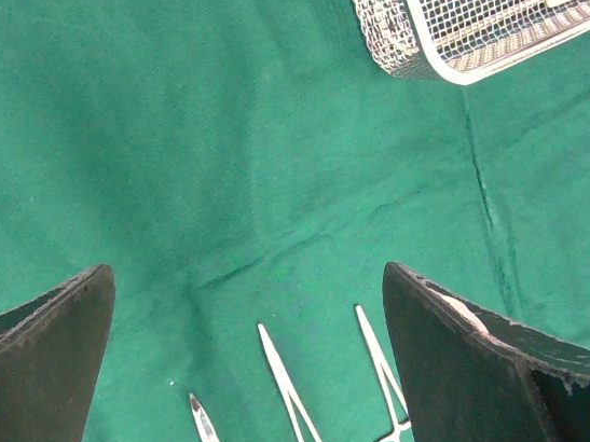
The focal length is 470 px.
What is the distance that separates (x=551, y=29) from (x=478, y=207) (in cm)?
12.4

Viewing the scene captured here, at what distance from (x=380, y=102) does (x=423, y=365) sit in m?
0.227

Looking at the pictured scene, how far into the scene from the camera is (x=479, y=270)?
1.196 feet

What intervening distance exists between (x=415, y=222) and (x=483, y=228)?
58 mm

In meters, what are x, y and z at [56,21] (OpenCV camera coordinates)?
(-0.130, -0.109, 0.240)

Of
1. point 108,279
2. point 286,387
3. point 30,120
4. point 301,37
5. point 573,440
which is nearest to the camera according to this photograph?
point 573,440

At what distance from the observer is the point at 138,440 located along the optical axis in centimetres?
30.0

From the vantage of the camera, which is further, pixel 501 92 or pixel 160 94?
pixel 501 92

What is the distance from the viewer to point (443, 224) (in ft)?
1.137

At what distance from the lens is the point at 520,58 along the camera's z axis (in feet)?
0.855

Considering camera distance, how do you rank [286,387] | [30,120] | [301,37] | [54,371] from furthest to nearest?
[286,387] > [301,37] > [30,120] > [54,371]

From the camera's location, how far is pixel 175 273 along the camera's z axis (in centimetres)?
28.8

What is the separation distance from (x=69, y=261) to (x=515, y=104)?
32.1 cm

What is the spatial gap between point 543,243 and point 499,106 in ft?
0.379

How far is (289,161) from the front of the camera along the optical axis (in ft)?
0.982

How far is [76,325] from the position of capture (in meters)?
0.111

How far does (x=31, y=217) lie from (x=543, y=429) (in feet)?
0.864

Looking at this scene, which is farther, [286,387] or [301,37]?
[286,387]

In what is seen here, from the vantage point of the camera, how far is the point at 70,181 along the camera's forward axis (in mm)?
258

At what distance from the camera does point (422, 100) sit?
32.3cm

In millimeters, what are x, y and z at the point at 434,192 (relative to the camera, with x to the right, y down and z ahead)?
(97, -20, 339)

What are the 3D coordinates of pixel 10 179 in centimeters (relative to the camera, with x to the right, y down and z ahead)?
(-16.0, -2.3, 24.7)

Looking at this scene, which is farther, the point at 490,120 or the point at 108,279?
the point at 490,120
